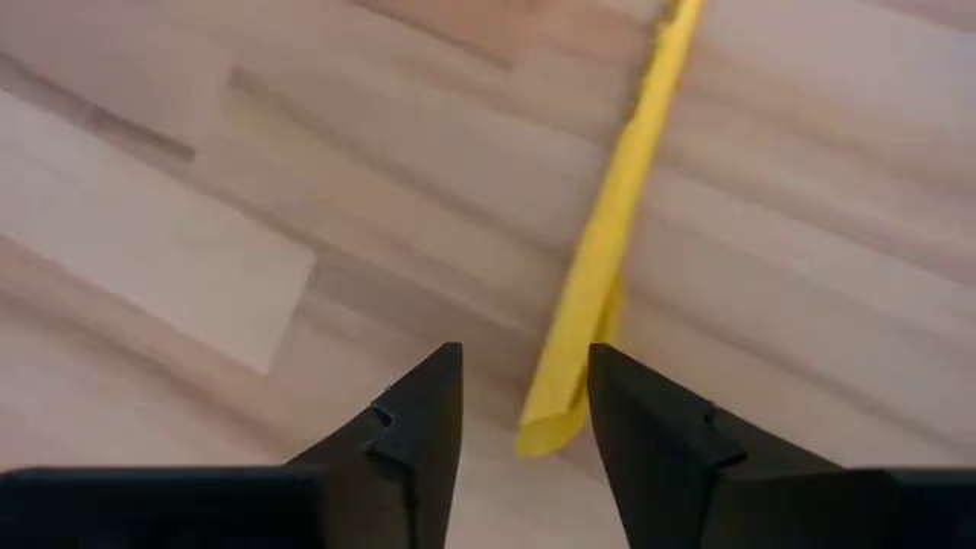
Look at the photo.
Query: Please say distance from gripper finger tip until the yellow stick at (x=587, y=311).
Result: 0.025 metres
